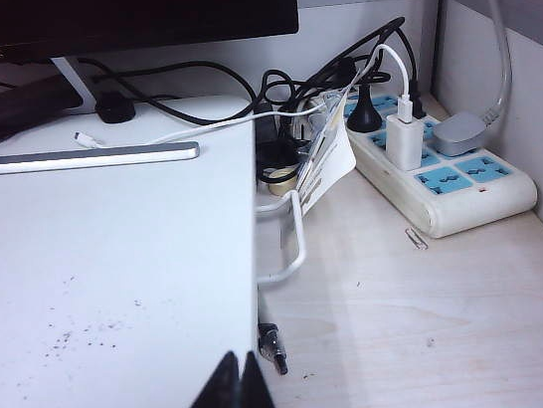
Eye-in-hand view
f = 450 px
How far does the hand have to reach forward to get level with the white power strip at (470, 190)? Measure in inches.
9.8 in
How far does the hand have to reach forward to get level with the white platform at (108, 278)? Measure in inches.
5.4 in
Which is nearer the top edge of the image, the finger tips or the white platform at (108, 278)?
the white platform at (108, 278)
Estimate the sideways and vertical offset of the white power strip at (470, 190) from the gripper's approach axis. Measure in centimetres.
15.4 cm right, 11.2 cm down
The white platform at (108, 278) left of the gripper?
yes
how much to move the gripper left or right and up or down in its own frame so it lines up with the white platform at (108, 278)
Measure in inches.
3.8 in left, 4.2 in down
